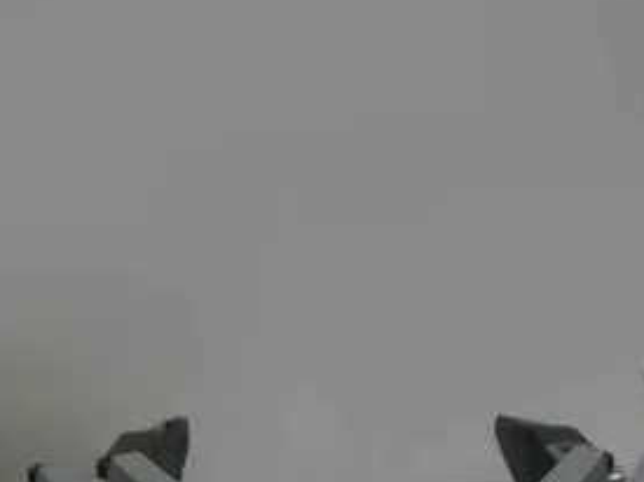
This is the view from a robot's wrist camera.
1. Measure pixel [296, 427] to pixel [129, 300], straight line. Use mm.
Roughly 190 millimeters in a straight line.
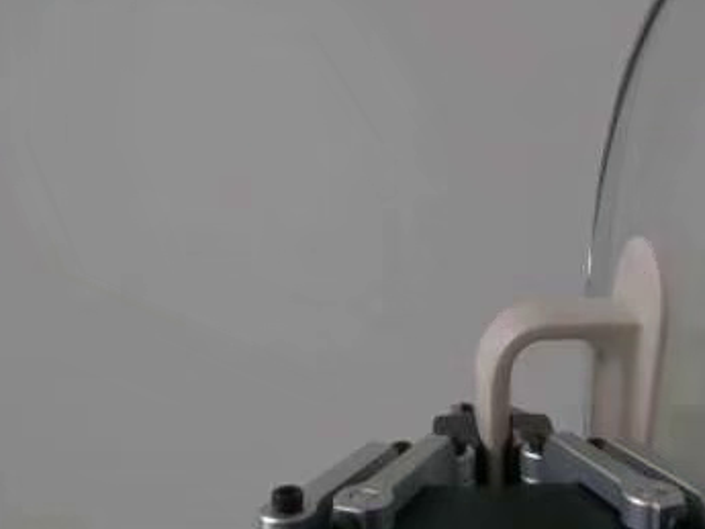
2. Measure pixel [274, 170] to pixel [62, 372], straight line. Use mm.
Roughly 354 millimeters in a straight line.
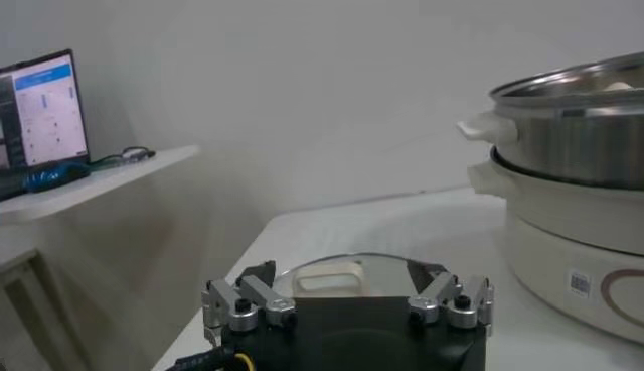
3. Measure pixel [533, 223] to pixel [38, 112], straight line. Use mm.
Roughly 947 millimeters in a straight line.
